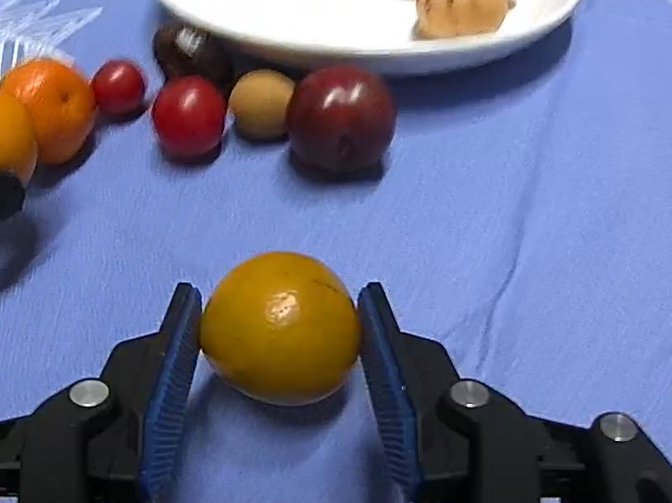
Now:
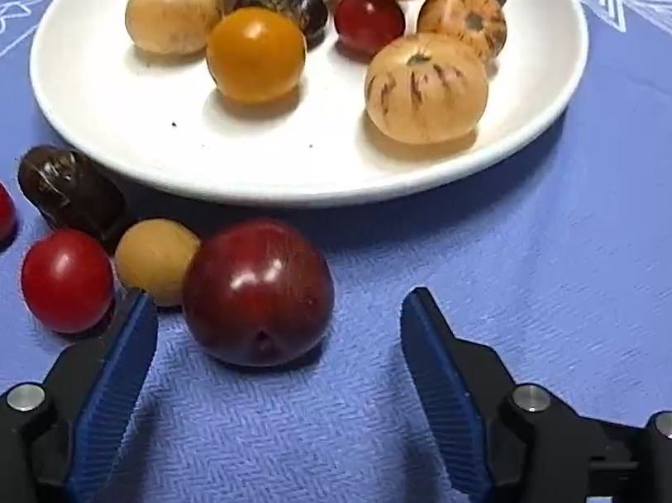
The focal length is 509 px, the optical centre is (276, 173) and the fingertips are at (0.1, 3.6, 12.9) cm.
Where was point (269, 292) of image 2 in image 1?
[352, 105]
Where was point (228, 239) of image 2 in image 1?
[319, 75]
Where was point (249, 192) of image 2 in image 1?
[332, 47]
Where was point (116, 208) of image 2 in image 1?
[227, 72]
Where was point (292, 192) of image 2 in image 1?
[364, 50]
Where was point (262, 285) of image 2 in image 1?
[347, 101]
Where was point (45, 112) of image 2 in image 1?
[168, 6]
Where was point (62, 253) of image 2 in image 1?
[189, 93]
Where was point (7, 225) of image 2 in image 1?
[137, 97]
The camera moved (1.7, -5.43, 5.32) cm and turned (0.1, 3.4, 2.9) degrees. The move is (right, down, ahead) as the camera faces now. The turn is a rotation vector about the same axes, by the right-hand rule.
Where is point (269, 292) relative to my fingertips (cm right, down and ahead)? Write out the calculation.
Match in image 1: (352, 105)
Lens distortion: small
Without the rotation = (352, 105) rotated by (-0.1, -3.4, -2.9) degrees = (318, 103)
Parallax in y = 103 - 292 = -189 px
Pixels from centre = 103 - 173 = -70 px
Depth = (focal length * move down - pixels from centre * move ahead) / parallax = (509 * (-5.43) - (-70) * 5.32) / (-189) = (-2763.87 - (-372.4)) / (-189) = -2391.47 / (-189) = 12.7 cm
Right of the camera = (x - centre x) * depth / focal length = (269 - 276) * 12.7 / 509 = -0.2 cm
Down from the camera = (y - centre y) * depth / focal length = (292 - 173) * 12.7 / 509 = 3.0 cm
From the fingertips = (right, down, depth) - fingertips = (-0.2, 3.0, 12.7) - (0.1, 3.6, 12.9) = (-0.3, -0.6, -0.2) cm
Between the fingers? yes
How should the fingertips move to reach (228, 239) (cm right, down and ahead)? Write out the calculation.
Match in image 1: (319, 75)
Lens distortion: small
Without the rotation = (319, 75) rotated by (-0.1, -3.4, -2.9) degrees = (284, 75)
Parallax in y = 75 - 239 = -164 px
Pixels from centre = 75 - 173 = -98 px
Depth = (focal length * move down - pixels from centre * move ahead) / parallax = (509 * (-5.43) - (-98) * 5.32) / (-164) = (-2763.87 - (-521.36)) / (-164) = -2242.51 / (-164) = 13.7 cm
Right of the camera = (x - centre x) * depth / focal length = (228 - 276) * 13.7 / 509 = -1.3 cm
Down from the camera = (y - centre y) * depth / focal length = (239 - 173) * 13.7 / 509 = 1.8 cm
From the fingertips = (right, down, depth) - fingertips = (-1.3, 1.8, 13.7) - (0.1, 3.6, 12.9) = (-1.4, -1.8, 0.8) cm
Between the fingers? maybe
